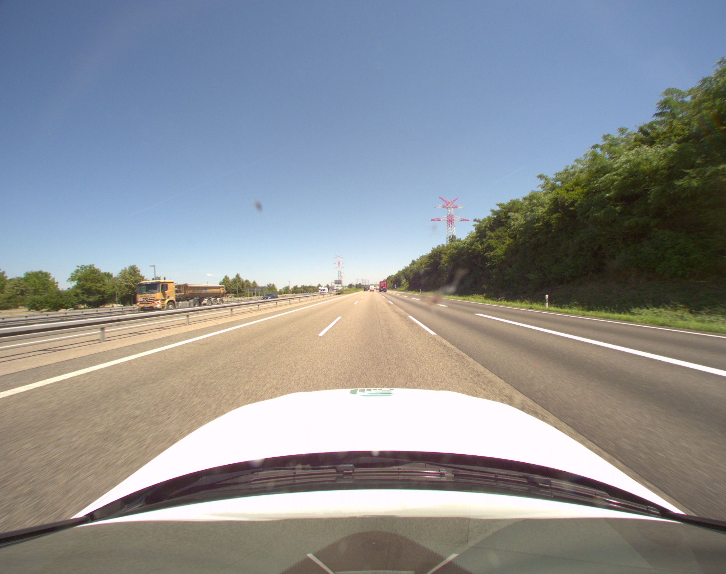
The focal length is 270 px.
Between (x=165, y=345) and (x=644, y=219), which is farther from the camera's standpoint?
(x=644, y=219)

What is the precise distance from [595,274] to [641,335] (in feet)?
42.0

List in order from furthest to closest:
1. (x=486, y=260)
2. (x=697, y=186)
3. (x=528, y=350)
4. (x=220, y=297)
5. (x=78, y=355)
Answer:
1. (x=220, y=297)
2. (x=486, y=260)
3. (x=697, y=186)
4. (x=78, y=355)
5. (x=528, y=350)

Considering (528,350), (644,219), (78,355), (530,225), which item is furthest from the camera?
(530,225)

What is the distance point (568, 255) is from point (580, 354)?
19237mm

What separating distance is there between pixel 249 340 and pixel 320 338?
212 cm

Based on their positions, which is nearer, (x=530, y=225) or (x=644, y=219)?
(x=644, y=219)

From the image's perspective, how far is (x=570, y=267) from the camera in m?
19.8

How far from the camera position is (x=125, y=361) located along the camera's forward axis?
248 inches

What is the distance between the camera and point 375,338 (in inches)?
336

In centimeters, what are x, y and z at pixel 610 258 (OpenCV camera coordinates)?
(1579, -179, 1693)

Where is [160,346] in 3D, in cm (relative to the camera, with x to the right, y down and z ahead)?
(-587, 169, 802)

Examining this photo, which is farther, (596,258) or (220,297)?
(220,297)

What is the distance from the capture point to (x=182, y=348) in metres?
7.55

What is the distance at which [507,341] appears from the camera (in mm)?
7550

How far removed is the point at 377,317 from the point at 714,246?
1540cm

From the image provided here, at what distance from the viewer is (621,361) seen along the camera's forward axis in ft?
17.3

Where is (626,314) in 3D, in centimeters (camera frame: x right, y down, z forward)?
(1261, 128, 1271)

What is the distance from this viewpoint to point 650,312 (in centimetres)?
1177

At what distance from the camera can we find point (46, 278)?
77523 mm

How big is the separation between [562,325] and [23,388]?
46.3ft

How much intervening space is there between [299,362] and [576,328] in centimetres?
936

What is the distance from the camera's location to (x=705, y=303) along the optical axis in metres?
10.7
